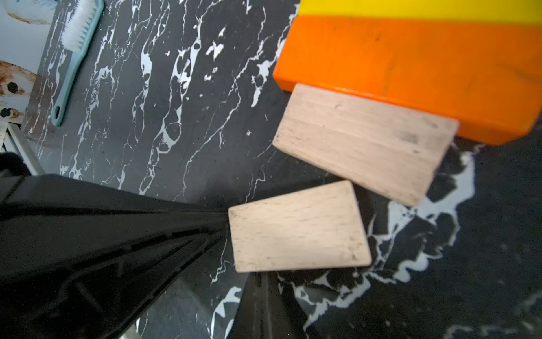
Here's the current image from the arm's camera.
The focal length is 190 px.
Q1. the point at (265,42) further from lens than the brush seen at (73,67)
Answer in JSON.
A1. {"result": false}

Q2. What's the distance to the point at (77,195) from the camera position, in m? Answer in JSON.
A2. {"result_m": 0.067}

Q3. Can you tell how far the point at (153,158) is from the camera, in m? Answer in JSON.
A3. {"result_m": 0.151}

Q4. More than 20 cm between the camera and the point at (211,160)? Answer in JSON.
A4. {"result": false}

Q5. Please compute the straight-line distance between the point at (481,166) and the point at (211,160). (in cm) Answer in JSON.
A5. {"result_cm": 12.4}

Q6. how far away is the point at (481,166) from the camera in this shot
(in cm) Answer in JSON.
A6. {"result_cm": 6.7}

